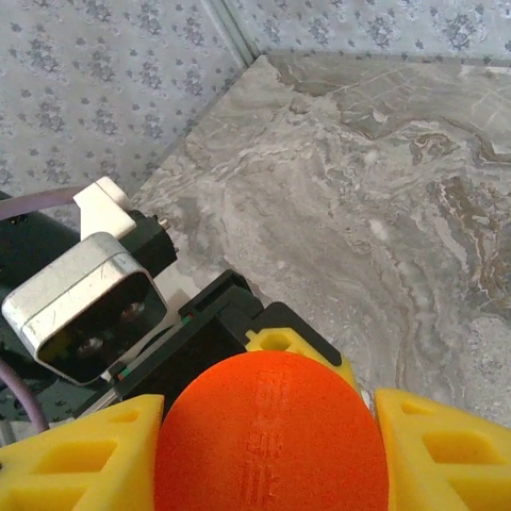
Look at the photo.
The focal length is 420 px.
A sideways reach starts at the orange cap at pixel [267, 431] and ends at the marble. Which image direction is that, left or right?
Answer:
right
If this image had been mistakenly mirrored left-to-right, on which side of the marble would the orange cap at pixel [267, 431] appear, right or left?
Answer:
right
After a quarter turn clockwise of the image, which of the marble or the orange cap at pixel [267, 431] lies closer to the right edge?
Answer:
the marble
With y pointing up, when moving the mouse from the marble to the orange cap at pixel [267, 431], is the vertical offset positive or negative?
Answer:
negative
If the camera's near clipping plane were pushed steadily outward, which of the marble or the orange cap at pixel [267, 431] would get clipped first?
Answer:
the orange cap
